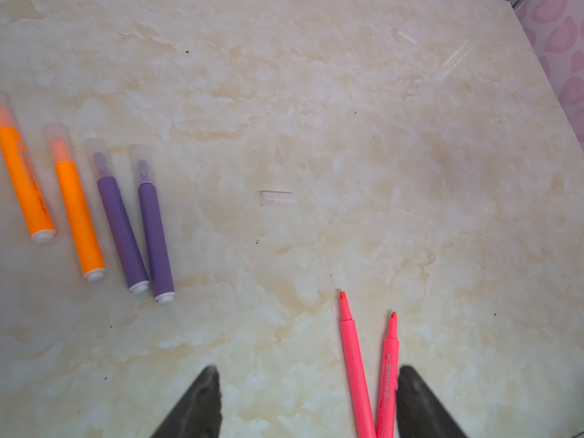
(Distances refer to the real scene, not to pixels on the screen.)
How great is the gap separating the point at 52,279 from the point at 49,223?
0.135ft

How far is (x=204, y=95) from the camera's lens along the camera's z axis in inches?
14.31

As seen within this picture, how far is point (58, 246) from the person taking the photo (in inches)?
10.89

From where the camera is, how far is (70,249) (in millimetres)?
279

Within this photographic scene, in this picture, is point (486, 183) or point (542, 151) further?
point (542, 151)

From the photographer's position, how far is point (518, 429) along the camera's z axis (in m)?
0.354

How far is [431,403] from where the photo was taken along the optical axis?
7.8 cm

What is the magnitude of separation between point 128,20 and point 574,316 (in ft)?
2.142

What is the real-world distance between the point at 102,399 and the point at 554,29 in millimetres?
938

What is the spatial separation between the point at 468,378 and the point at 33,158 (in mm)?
462

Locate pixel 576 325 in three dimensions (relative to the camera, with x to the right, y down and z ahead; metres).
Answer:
(0.377, 0.131, 0.429)

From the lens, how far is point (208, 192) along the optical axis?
33.0 cm

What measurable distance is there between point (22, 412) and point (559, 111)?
2.747 ft

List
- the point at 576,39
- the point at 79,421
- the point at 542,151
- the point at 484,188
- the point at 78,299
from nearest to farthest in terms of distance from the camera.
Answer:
the point at 79,421, the point at 78,299, the point at 484,188, the point at 542,151, the point at 576,39

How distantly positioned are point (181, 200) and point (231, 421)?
18.2 cm

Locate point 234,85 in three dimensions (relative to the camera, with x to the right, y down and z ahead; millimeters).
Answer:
(-66, -147, 380)

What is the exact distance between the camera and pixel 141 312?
0.281 meters

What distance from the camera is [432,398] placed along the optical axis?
8.0cm

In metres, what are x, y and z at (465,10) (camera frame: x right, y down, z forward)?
(0.342, -0.383, 0.607)

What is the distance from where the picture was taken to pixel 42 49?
32.3 cm

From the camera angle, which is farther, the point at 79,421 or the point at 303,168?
the point at 303,168

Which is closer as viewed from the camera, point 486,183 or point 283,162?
point 283,162

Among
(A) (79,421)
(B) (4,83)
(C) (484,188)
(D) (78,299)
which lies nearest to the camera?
(A) (79,421)
